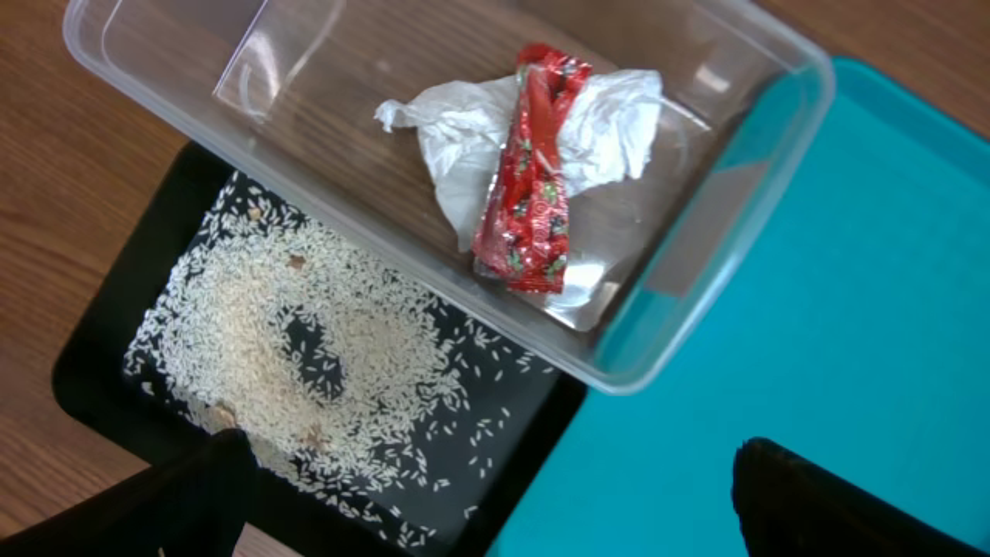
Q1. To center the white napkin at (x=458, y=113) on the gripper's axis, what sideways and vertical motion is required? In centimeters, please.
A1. It's 2.0 centimeters to the left and 3.5 centimeters up in the gripper's frame.

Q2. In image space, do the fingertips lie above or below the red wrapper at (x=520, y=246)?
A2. The fingertips appear below the red wrapper at (x=520, y=246) in the picture.

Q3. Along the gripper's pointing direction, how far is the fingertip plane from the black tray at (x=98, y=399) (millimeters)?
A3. 168 millimeters more.

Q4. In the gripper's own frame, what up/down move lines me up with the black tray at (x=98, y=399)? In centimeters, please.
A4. The up/down offset of the black tray at (x=98, y=399) from the tool axis, in the end effector's frame, is 12.6 centimeters down.

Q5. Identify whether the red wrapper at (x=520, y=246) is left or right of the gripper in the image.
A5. Right, no doubt.

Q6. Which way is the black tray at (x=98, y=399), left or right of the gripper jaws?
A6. Going by the photo, left.

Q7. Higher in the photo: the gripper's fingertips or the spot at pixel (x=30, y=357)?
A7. In the photo, the spot at pixel (x=30, y=357) appears higher than the gripper's fingertips.

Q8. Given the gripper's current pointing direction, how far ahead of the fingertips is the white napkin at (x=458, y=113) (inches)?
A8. 8.1 inches along the approach axis.

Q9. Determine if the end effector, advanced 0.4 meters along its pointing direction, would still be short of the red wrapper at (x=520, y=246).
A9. No.

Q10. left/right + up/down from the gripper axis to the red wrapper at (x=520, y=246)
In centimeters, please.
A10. To line the gripper up with the red wrapper at (x=520, y=246) in its own frame, it should move 1.3 centimeters to the right and 3.3 centimeters down.

